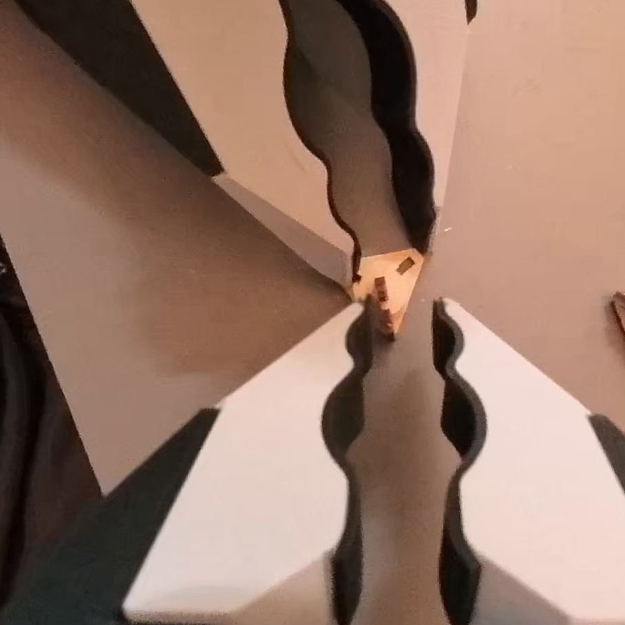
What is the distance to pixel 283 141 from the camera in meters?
0.125

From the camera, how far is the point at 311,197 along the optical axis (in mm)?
135

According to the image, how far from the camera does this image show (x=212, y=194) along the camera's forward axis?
0.185 meters

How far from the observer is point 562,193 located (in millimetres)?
171

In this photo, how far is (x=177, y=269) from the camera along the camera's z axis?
0.621ft

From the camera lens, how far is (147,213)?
18.8 cm

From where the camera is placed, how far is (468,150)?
6.81 inches

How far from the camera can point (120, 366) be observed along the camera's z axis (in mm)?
196
